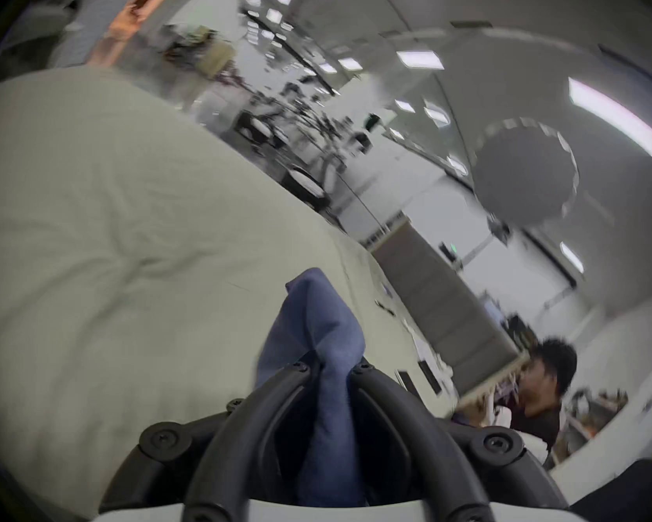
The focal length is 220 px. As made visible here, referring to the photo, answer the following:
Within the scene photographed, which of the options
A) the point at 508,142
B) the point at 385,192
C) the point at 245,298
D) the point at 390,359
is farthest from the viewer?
the point at 385,192

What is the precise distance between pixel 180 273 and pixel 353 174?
4.15 m

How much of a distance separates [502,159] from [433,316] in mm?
1203

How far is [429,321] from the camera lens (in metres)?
1.07

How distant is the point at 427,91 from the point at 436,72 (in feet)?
3.56

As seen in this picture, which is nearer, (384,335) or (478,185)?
(384,335)

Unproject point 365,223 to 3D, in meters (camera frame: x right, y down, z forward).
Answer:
(0.596, -0.567, 3.316)

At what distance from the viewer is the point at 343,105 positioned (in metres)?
5.11

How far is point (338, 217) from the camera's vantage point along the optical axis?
3853mm

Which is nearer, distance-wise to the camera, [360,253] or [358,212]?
[360,253]

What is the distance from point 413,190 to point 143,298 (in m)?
3.22

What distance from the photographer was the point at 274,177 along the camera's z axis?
10.732ft

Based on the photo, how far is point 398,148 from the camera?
3.48 meters

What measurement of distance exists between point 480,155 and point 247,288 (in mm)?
1742

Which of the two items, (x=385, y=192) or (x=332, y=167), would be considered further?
(x=385, y=192)

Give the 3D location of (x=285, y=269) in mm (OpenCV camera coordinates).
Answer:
(-110, 23, 601)

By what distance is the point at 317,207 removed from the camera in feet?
9.13

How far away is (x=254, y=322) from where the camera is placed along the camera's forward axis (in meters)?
0.38

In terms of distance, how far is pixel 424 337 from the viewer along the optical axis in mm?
1042

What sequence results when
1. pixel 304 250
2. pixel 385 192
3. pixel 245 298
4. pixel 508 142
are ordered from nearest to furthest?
pixel 245 298 → pixel 304 250 → pixel 508 142 → pixel 385 192

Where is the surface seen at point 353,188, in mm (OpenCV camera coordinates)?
(494, -1319, 3886)

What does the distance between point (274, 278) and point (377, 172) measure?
11.835 feet

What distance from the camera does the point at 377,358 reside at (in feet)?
1.97
